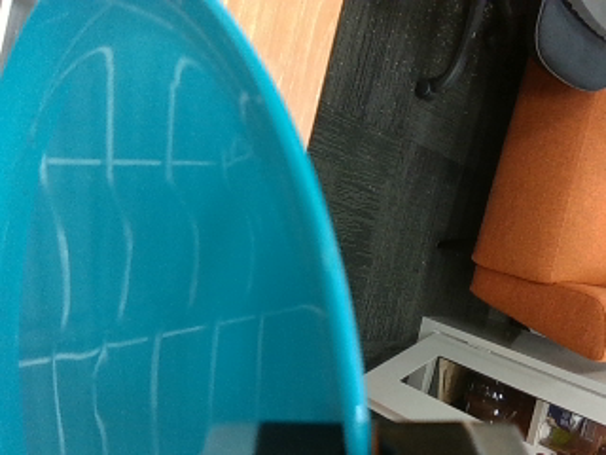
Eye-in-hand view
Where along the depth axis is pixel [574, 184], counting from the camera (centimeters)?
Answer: 154.3 centimeters
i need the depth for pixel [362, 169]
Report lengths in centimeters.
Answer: 154.8 centimeters
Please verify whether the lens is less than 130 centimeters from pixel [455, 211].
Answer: no
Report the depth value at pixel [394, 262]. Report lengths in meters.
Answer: 1.730 meters
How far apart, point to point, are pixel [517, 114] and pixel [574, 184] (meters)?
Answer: 0.278 meters
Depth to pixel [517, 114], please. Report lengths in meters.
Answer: 1.692 meters
